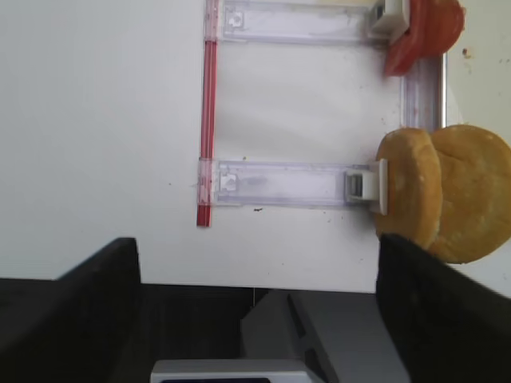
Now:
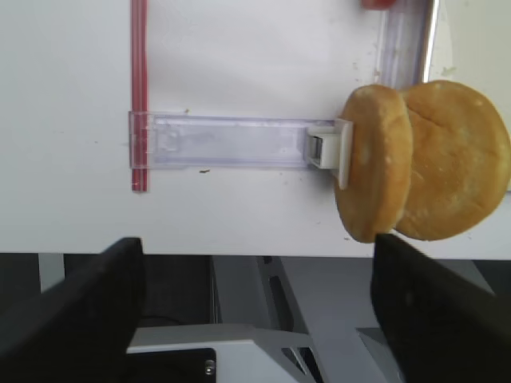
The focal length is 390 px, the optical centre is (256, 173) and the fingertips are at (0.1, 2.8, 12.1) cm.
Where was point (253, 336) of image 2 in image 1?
[305, 369]
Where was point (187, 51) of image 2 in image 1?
[246, 110]
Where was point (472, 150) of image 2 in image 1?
[491, 175]
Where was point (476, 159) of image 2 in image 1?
[495, 182]
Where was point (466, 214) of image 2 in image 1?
[495, 231]
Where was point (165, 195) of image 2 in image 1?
[224, 230]
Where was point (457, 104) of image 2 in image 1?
[473, 141]
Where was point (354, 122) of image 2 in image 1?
[388, 159]
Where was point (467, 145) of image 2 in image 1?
[486, 172]
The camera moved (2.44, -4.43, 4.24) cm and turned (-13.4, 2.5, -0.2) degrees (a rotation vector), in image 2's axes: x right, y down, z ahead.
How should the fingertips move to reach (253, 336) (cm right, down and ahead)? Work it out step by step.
Same point in image 1: (305, 369)
Lens distortion: small
Corrected for the turn = (305, 369) rotated by (13.4, -2.5, 0.2) degrees = (284, 265)
Shift in y = 265 - 336 = -71 px
Pixels from centre = 265 - 173 = 92 px
Depth = (focal length × move down - pixels from centre × move ahead) / shift = (390 × (-4.43) - 92 × 4.24) / (-71) = (-1727.7 - 390.08) / (-71) = -2117.78 / (-71) = 29.8 cm
Right of the camera = (x - centre x) × depth / focal length = (253 - 256) × 29.8 / 390 = -0.2 cm
Down from the camera = (y - centre y) × depth / focal length = (336 - 173) × 29.8 / 390 = 12.5 cm
Offset = (right, down, depth) - fingertips = (-0.2, 12.5, 29.8) - (0.1, 2.8, 12.1) = (-0.3, 9.7, 17.7) cm
Would the fingertips close on that exact spot? no
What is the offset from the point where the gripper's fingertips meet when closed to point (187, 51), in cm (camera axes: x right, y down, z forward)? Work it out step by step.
Same point in image 1: (246, 110)
Lens distortion: small
Corrected for the turn = (246, 110) rotated by (13.4, -2.5, 0.2) degrees = (228, 11)
Shift in x = 228 - 187 = 41 px
Pixels from centre = 228 - 256 = -28 px
Depth = (focal length × move right - pixels from centre × move ahead) / shift = (390 × 2.44 - (-28) × 4.24) / 41 = (951.6 - (-118.72)) / 41 = 1070.32 / 41 = 26.1 cm
Right of the camera = (x - centre x) × depth / focal length = (187 - 256) × 26.1 / 390 = -4.6 cm
Down from the camera = (y - centre y) × depth / focal length = (51 - 173) × 26.1 / 390 = -8.2 cm
Offset = (right, down, depth) - fingertips = (-4.6, -8.2, 26.1) - (0.1, 2.8, 12.1) = (-4.7, -11.0, 14.0) cm
Would the fingertips close on that exact spot? no
